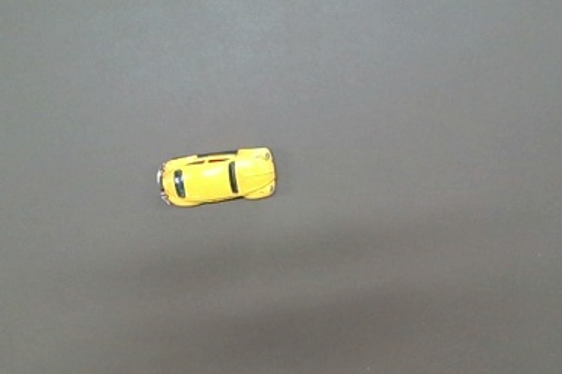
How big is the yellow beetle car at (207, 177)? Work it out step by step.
Physical size ≈ 10.8 cm
Endpoints: (159, 183), (274, 171)
Apparent size = sqrt((274 - 159)^2 + (183 - 171)^2) = 116 px
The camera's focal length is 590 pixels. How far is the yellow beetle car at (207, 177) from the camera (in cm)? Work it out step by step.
Distance from the camera = focal length * physical size / apparent size = 590 * 10.8 / 116 = 54.9 cm
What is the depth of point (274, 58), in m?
0.540
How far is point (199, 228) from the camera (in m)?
0.572
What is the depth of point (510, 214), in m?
0.570
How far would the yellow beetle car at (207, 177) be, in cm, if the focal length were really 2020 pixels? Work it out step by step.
Distance from the camera = focal length * physical size / apparent size = 2020 * 10.8 / 116 = 188.1 cm
